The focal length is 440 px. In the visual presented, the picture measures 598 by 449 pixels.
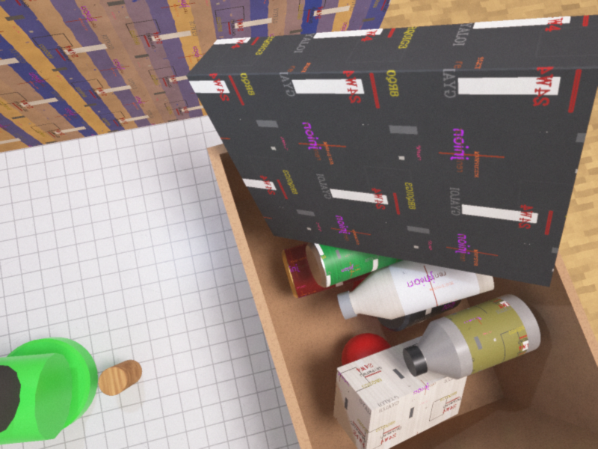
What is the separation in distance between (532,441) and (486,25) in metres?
0.437

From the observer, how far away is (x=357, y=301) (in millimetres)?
490

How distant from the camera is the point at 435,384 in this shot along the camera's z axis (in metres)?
0.479

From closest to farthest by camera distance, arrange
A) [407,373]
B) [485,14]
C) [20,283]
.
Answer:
[407,373] → [20,283] → [485,14]

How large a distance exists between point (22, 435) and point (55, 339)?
13.8cm

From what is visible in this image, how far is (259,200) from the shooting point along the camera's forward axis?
444 mm

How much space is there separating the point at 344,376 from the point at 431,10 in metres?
1.555

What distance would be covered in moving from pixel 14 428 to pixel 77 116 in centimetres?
93.9

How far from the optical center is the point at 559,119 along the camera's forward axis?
24.5 centimetres

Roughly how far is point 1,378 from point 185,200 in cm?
30.7

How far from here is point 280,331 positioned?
2.009 ft

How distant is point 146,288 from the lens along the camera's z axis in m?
0.610

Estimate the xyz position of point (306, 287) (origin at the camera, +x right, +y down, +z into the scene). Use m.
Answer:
(0.010, 0.079, 0.551)

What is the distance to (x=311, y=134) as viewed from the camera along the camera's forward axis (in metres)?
0.336

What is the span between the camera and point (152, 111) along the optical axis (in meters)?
1.249

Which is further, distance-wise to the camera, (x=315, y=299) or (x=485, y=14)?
(x=485, y=14)

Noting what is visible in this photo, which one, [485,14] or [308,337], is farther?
[485,14]

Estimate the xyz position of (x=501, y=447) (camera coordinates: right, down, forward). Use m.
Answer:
(0.224, 0.246, 0.486)

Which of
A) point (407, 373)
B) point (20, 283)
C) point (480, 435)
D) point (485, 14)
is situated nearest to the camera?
point (407, 373)

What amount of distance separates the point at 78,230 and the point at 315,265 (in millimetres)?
360

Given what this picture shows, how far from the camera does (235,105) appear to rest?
0.346m

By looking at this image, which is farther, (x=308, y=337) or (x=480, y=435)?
(x=308, y=337)

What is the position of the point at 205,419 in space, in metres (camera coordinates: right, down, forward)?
(-0.125, 0.259, 0.587)
